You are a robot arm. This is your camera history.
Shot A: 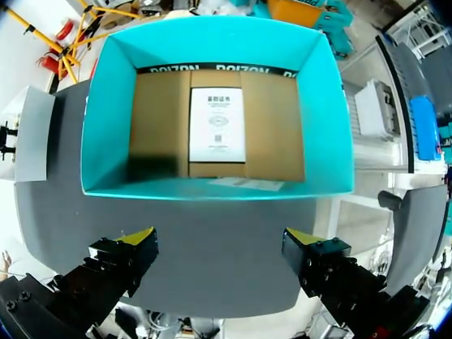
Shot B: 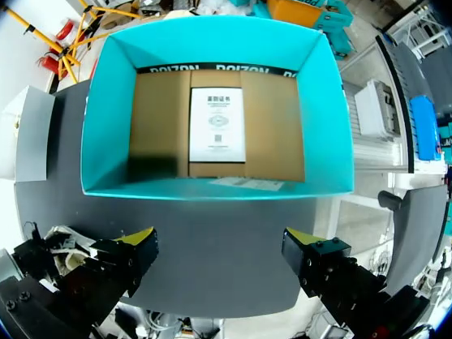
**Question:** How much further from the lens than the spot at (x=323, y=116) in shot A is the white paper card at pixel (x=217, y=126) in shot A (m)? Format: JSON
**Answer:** {"result_m": 0.079}

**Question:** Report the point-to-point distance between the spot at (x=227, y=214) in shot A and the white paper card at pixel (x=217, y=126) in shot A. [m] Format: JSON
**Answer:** {"result_m": 0.184}

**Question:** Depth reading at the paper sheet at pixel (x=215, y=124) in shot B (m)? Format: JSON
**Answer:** {"result_m": 0.346}

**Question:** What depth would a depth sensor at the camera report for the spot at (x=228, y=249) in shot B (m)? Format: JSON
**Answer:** {"result_m": 0.349}

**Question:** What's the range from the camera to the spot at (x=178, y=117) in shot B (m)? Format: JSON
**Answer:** {"result_m": 0.342}

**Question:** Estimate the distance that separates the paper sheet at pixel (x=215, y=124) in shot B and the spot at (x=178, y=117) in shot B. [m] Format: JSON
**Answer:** {"result_m": 0.079}

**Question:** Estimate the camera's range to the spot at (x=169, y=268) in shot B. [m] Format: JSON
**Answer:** {"result_m": 0.343}

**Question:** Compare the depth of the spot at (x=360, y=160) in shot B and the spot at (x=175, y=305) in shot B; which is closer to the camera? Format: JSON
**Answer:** {"result": "spot at (x=175, y=305) in shot B"}

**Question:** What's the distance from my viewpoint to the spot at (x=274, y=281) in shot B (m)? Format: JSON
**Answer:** {"result_m": 0.354}

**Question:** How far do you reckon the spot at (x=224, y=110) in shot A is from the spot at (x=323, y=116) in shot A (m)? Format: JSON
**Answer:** {"result_m": 0.200}

